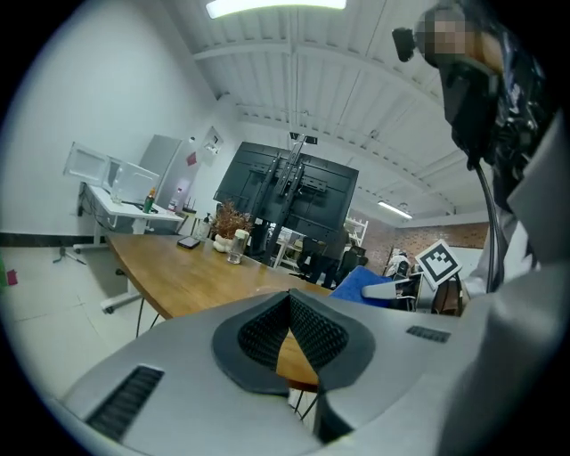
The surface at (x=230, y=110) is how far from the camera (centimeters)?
194.1
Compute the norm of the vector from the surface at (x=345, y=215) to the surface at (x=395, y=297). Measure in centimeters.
88.2
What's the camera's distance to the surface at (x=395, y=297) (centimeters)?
18.8
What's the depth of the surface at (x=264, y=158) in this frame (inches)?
45.0
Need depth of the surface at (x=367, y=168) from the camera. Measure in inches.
104.3
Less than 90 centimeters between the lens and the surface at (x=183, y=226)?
no
